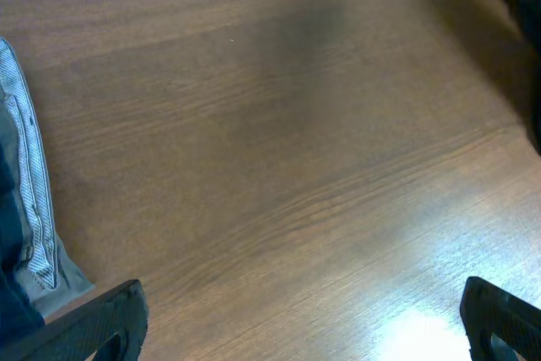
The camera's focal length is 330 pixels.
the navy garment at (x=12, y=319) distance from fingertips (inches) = 10
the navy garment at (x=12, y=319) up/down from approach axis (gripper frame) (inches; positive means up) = -5
